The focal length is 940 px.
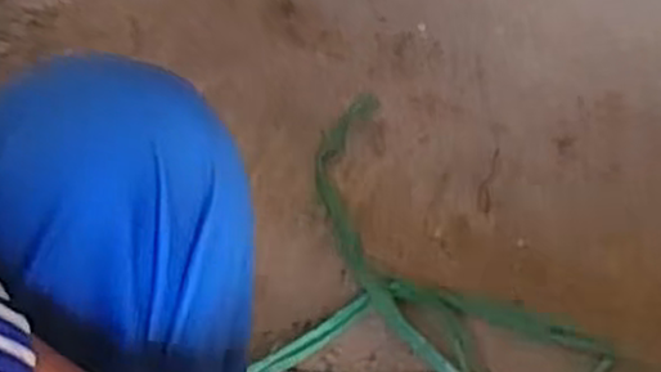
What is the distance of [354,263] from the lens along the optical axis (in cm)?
96.0

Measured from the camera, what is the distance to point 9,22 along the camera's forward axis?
44.07 inches

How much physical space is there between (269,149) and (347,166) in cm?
9.6

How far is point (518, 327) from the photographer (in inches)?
36.12

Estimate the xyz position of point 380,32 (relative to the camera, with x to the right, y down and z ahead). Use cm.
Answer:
(6.3, -19.3, 118.2)

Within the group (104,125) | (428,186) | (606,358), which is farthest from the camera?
(428,186)

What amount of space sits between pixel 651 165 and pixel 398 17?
1.209 ft

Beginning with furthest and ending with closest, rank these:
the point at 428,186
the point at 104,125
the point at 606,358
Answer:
the point at 428,186 → the point at 606,358 → the point at 104,125

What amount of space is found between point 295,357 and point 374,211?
0.611 ft

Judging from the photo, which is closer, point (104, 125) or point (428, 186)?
point (104, 125)

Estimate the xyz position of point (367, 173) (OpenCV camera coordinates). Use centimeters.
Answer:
(4.1, -1.4, 102.7)

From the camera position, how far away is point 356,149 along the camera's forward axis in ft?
3.409

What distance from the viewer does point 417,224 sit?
98.5 cm

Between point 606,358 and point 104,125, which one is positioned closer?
point 104,125

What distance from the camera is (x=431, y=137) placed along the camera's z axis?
3.518ft

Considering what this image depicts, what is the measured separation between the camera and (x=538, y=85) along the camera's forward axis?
44.67 inches

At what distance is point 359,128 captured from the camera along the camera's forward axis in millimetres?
1060

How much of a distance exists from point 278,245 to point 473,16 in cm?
42.1

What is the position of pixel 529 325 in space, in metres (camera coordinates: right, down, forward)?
(0.195, 0.136, 0.920)

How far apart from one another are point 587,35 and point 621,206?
0.270m

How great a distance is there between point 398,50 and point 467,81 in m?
0.097

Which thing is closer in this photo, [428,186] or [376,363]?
[376,363]

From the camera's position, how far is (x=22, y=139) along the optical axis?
501 millimetres
